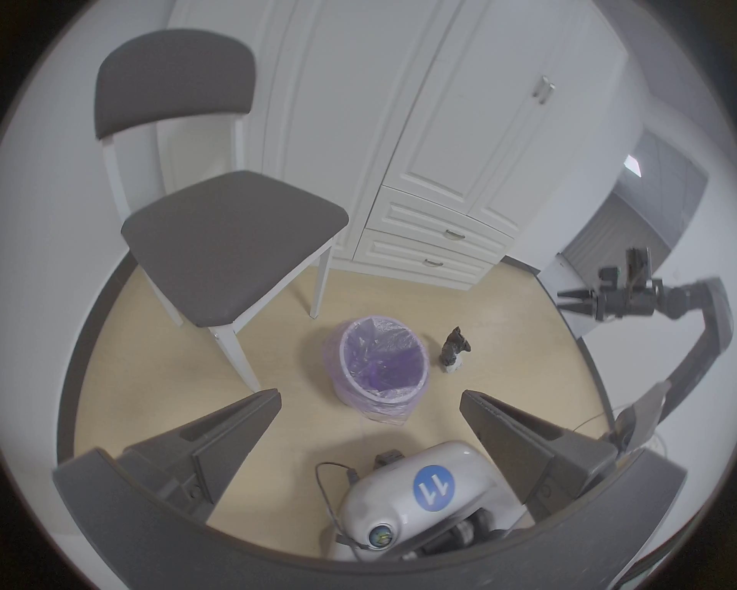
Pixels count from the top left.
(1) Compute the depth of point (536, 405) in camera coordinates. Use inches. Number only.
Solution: 31.6
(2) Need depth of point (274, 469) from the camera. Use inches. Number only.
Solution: 15.5
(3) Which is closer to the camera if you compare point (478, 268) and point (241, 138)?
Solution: point (241, 138)
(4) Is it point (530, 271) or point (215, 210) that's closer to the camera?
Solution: point (215, 210)
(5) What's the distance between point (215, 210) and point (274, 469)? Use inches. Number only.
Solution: 24.9
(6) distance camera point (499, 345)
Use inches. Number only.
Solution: 39.3
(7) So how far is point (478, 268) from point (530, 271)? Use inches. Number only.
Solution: 67.3
